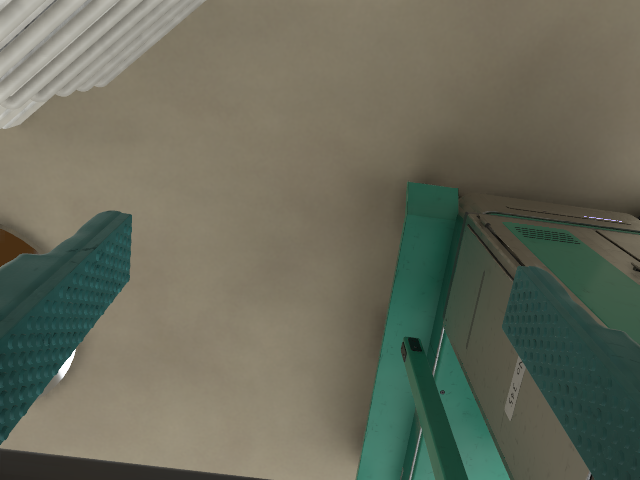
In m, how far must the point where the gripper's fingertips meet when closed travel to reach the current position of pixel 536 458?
0.481

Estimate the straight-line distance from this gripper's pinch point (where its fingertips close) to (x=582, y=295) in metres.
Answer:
0.521

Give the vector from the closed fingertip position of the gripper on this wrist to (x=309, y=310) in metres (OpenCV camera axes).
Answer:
(-0.023, 0.136, 1.068)

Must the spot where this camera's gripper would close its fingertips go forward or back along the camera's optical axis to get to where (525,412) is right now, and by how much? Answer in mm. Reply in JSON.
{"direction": "forward", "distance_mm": 424}

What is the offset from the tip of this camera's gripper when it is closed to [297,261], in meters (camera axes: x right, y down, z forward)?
(-0.046, 0.033, 1.032)

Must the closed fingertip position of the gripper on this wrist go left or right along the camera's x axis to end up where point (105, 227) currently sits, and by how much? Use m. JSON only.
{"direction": "left", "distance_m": 0.066}

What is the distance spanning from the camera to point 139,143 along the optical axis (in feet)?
3.816

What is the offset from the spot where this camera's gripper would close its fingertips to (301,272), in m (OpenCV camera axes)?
(-0.039, 0.055, 1.040)

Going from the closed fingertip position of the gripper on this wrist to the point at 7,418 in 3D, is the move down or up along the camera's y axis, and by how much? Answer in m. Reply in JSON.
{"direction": "down", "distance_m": 0.025}

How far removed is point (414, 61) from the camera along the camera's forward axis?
1115mm

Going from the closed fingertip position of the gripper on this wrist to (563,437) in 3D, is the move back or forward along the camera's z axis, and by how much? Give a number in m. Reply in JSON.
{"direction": "forward", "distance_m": 0.336}

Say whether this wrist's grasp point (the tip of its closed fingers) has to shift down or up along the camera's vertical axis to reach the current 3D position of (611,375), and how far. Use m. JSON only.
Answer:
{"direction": "down", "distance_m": 0.020}

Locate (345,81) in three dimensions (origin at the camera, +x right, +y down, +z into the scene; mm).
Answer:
(47, -291, 1127)

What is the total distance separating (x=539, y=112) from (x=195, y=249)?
0.714 meters

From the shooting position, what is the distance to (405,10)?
108.7cm

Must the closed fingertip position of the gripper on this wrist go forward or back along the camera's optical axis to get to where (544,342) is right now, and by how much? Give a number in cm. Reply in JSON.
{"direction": "back", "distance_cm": 3.2}

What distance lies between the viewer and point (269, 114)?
3.759ft

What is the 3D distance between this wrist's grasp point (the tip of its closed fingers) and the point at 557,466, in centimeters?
44.4

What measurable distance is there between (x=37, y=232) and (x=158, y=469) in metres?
1.268

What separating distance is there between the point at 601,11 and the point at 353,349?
799mm
